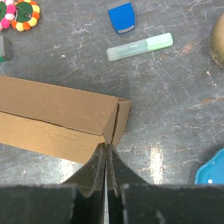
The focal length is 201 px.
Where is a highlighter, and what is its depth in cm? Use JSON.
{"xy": [139, 47], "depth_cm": 35.3}
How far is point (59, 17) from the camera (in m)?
0.39
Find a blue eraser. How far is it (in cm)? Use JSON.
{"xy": [121, 16], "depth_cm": 35.5}
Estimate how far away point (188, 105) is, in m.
0.35
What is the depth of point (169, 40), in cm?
34.5
